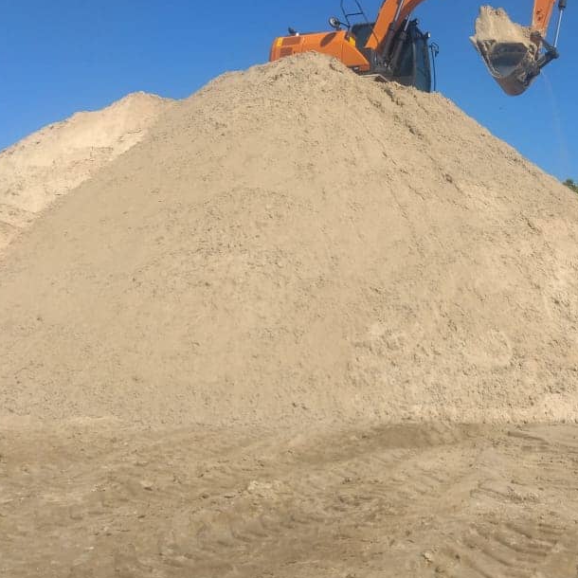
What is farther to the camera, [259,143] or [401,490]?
[259,143]

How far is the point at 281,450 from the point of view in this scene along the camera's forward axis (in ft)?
20.5

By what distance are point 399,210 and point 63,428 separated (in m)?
4.98

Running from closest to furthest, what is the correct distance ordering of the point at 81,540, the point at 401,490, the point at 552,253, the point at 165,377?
the point at 81,540 → the point at 401,490 → the point at 165,377 → the point at 552,253

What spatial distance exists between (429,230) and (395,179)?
1043 mm

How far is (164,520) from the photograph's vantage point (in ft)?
15.4

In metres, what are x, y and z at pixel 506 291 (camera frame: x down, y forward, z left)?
(0.03, 8.27, -2.63)

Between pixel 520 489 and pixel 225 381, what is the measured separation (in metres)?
3.19

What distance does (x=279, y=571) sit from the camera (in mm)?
4018

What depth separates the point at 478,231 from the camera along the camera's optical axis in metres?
8.93

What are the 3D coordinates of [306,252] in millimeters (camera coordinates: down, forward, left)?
(-447, 8444, -216)

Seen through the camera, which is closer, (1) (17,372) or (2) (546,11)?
(1) (17,372)

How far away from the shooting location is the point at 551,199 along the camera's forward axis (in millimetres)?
10109

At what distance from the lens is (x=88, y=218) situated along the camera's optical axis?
987cm

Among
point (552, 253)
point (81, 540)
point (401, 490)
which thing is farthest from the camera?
point (552, 253)

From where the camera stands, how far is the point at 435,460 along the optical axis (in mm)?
6169

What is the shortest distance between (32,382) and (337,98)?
6.11 meters

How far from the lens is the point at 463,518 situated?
15.6 ft

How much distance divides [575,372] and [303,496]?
408 centimetres

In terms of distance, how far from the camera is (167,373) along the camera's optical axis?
7348mm

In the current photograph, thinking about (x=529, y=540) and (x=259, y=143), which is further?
(x=259, y=143)

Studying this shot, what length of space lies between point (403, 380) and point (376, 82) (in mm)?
5989

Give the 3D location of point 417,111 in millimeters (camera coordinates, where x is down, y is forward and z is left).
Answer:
(-2857, 11094, -2067)
